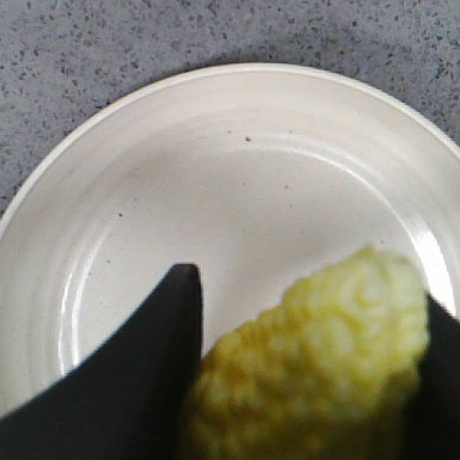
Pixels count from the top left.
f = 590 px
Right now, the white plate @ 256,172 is 10.1 centimetres from the gripper tips.
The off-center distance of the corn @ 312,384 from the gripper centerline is 0.4 centimetres to the right.
